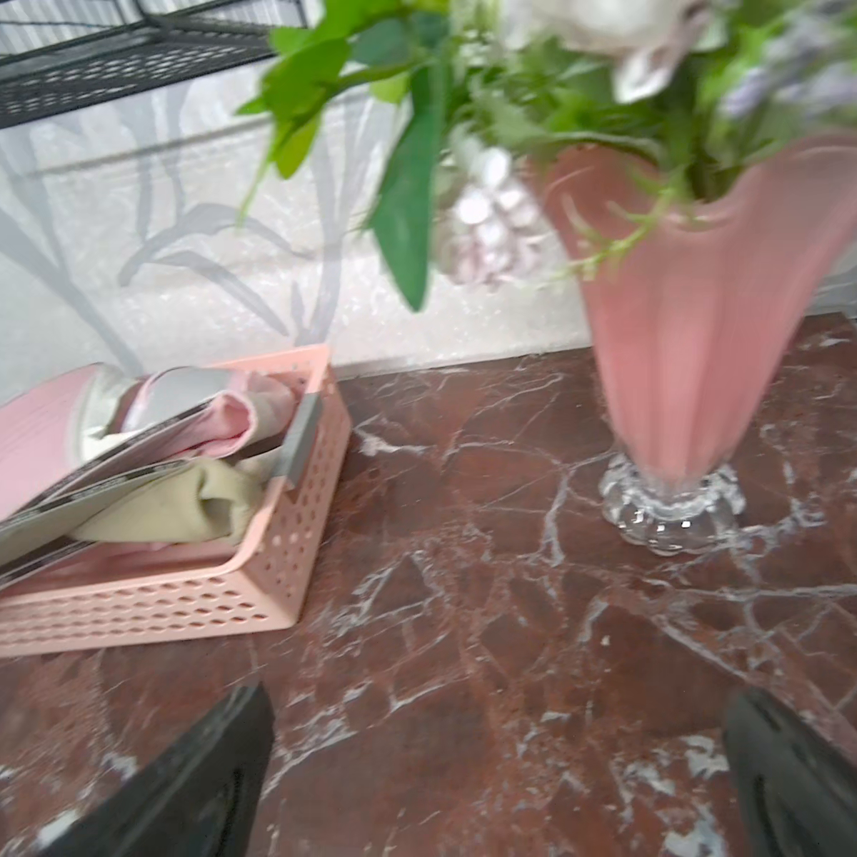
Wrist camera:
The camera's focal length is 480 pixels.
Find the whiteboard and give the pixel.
I can't find the whiteboard in this picture.
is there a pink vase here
yes
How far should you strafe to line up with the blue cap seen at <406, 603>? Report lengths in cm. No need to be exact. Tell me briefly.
There isn't a blue cap in this view.
